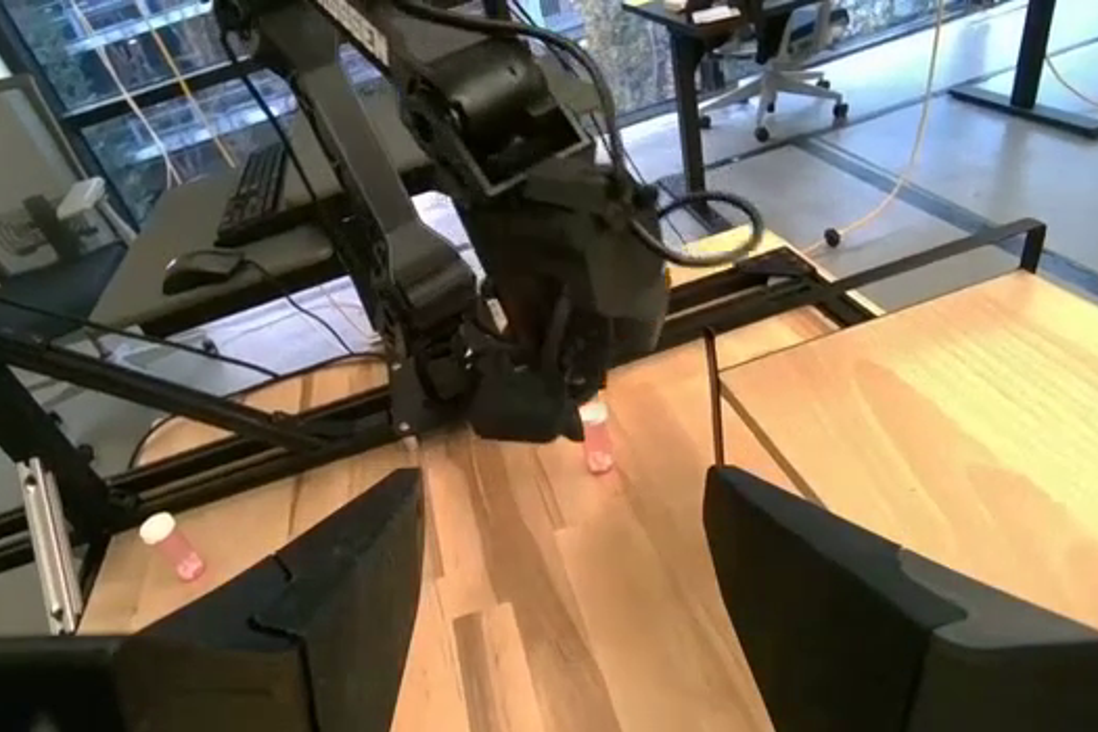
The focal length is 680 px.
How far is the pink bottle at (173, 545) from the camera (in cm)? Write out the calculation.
True span ~ 6.5 cm
Edge pixels: (147, 519), (201, 572)
Span in pixels = sqrt((201 - 147)**2 + (572 - 519)**2) = 76 px
Distance = focal length * true span / span in pixels = 680 * 6.5 / 76 = 58.2 cm
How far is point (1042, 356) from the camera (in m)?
0.339
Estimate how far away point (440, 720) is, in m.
0.420
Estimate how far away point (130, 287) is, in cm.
95.8
